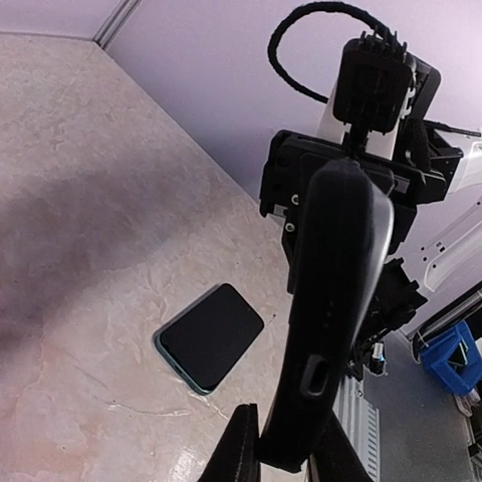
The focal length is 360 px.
| required jaw opening for the phone at x=203, y=341 | 0.074 metres |
